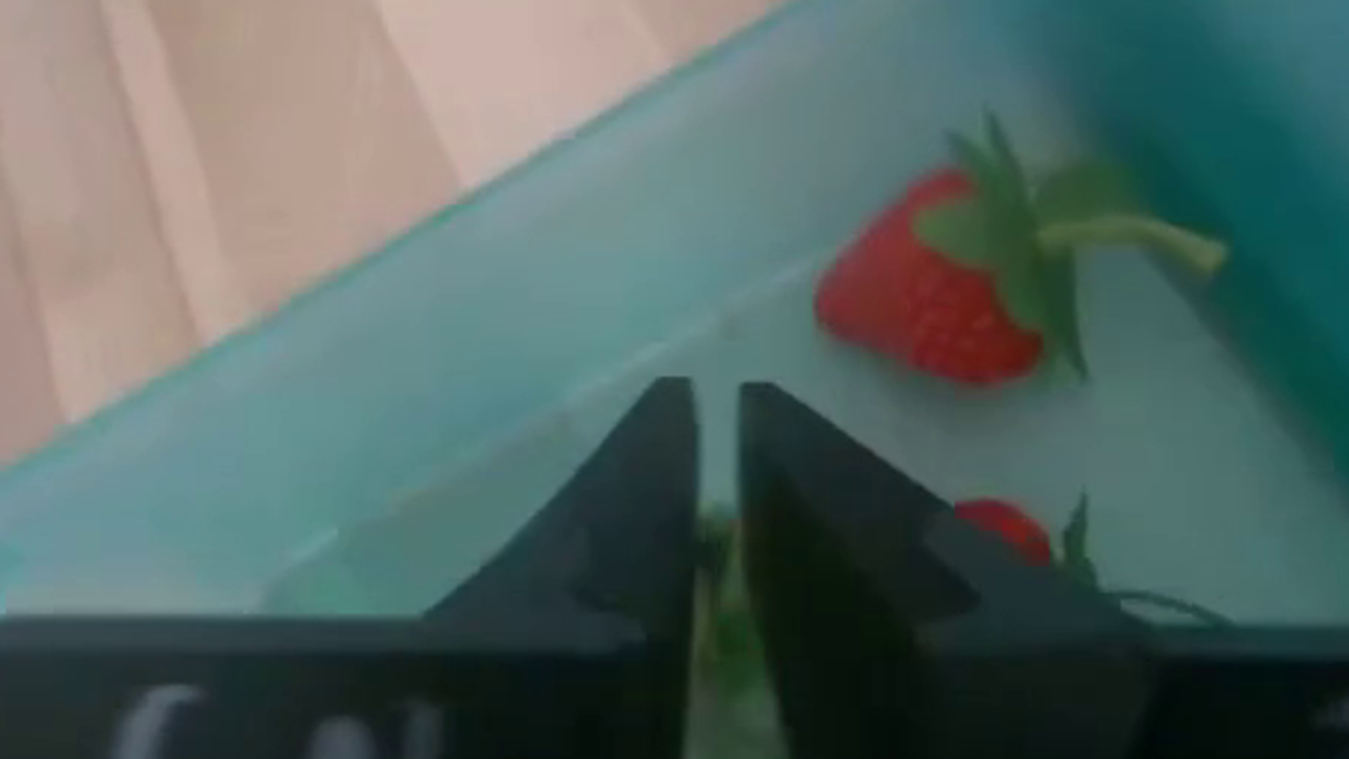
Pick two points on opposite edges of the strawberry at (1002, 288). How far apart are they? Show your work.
Actual size ≈ 4.0 cm
Opposite edges: (924, 369), (1116, 172)
Size in the image = √((1116 - 924)² + (369 - 172)²) = 275 px
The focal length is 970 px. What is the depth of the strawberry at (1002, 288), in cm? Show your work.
Depth = focal length × actual size / size in the image = 970 × 4.0 / 275 = 14.1 cm
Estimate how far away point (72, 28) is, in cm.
22.6
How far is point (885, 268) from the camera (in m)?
0.138
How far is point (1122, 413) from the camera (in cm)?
14.4
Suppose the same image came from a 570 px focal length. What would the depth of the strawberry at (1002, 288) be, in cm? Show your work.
Depth = focal length × actual size / size in the image = 570 × 4.0 / 275 = 8.3 cm
